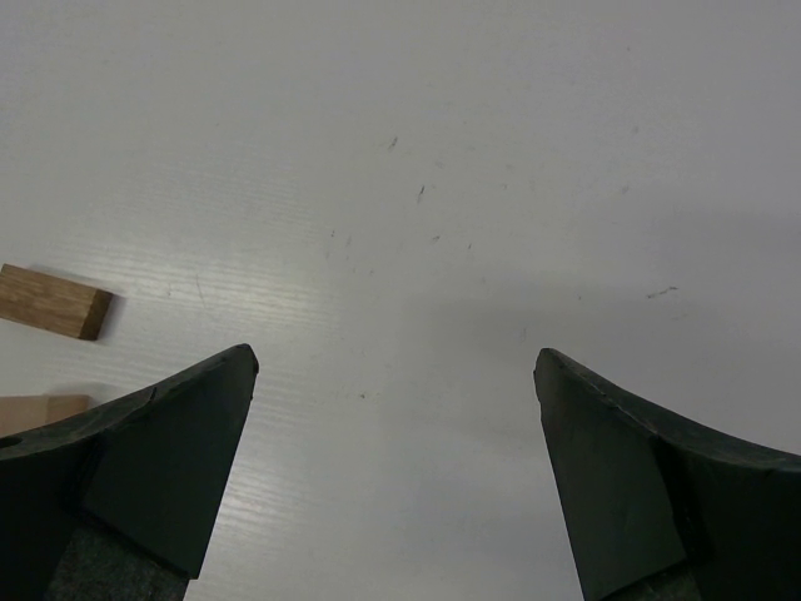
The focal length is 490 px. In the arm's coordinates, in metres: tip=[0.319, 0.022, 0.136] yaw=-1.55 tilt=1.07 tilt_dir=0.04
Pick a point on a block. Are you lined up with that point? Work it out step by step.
Block: at (51, 303)
Spot straight below the gripper: (411, 374)
Error right in the image ≈ -0.200 m
Error up in the image ≈ 0.038 m
Image right, in the arm's axes = (cos(yaw), sin(yaw)) = (cos(-1.55), sin(-1.55)) = (0.021, -1.000)
Image up, in the arm's axes = (-sin(yaw), cos(yaw)) = (1.000, 0.021)
Move = error right * image right + error up * image up = -0.200 * (0.021, -1.000) + 0.038 * (1.000, 0.021) = (0.034, 0.201) m
Target = tip + move = (0.319, 0.022) + (0.034, 0.201) = (0.353, 0.223) m
Distance to move = sqrt(0.034^2 + 0.201^2) = 0.204 m
Lined up (within 0.02 m)? 0.204 >= 0.02, so no
